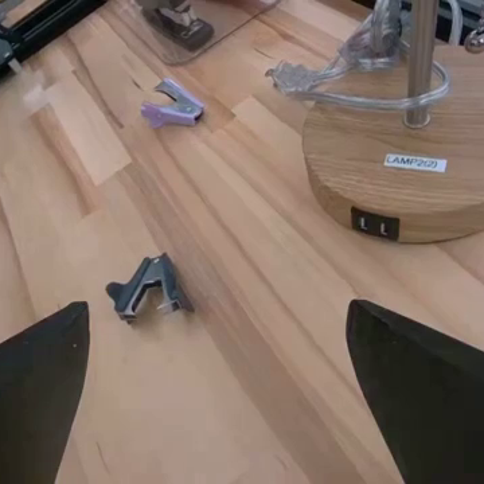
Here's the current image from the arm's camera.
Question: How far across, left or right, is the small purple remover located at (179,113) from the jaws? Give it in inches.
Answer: left 0.5

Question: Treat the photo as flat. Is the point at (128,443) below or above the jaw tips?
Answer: below

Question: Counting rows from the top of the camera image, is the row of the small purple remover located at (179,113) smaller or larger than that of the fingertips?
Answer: smaller

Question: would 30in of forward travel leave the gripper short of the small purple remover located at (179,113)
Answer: no

